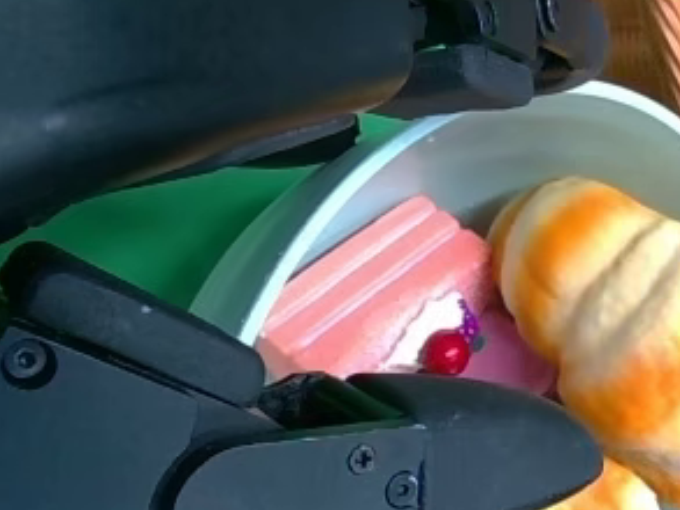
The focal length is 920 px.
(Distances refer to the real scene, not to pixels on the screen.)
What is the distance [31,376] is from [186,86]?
3.8 centimetres

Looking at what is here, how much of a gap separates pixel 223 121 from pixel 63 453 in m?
0.041

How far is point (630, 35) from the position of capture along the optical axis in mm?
297

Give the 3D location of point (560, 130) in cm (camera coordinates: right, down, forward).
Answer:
(5.7, -3.2, 23.3)

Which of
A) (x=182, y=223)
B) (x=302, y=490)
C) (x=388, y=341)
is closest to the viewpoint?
(x=302, y=490)

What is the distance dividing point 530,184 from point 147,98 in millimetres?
185

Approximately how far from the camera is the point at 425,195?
0.796ft

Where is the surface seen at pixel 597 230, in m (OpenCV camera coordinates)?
(0.065, -0.006, 0.228)

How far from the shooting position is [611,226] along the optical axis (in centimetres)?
22.8

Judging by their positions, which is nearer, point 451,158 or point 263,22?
point 263,22

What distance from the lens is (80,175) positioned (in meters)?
0.080

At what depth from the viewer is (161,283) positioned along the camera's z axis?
26.6cm

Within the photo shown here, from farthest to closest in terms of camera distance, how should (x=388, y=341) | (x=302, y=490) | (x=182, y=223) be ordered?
(x=182, y=223) > (x=388, y=341) > (x=302, y=490)

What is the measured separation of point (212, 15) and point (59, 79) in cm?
1.7

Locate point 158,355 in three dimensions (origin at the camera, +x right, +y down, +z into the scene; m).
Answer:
(-0.021, 0.012, 0.110)

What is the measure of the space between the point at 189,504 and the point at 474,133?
0.144m

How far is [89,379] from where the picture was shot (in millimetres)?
102

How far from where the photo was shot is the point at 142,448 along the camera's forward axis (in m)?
0.105

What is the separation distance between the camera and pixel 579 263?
0.746 ft

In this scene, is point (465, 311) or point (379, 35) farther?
point (465, 311)

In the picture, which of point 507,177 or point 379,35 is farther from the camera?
point 507,177

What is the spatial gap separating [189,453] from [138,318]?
1.7 cm

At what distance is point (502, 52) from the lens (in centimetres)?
14.7
